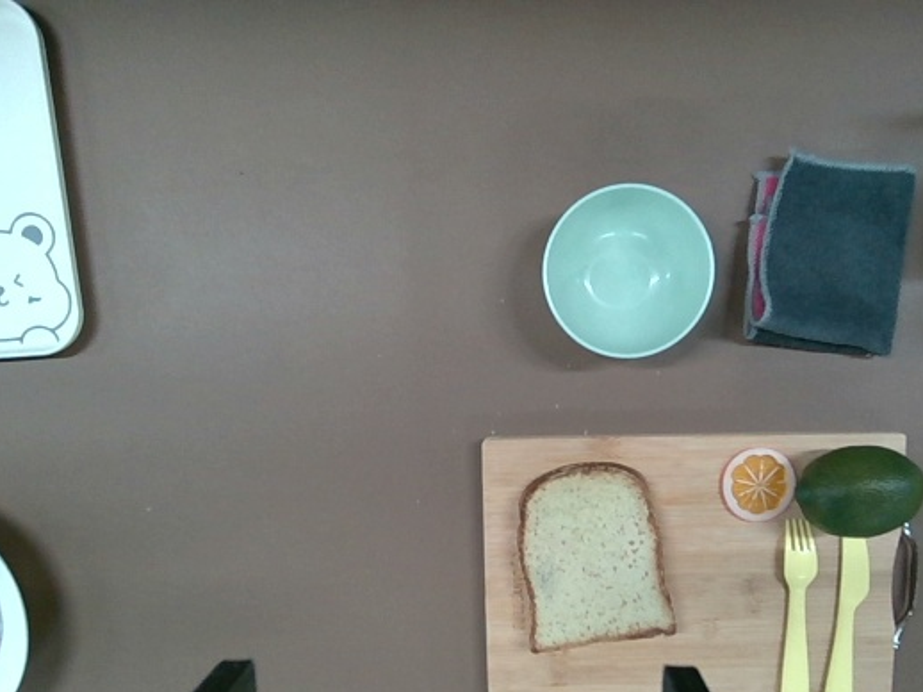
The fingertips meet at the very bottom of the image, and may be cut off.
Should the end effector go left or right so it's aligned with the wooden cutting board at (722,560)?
right
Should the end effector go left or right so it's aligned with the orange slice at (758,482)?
right
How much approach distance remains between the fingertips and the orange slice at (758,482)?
about 36.6 cm
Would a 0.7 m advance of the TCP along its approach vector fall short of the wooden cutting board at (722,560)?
no
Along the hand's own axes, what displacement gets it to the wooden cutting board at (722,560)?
18.2 cm to the right, then 8.7 cm down, then 37.2 cm forward
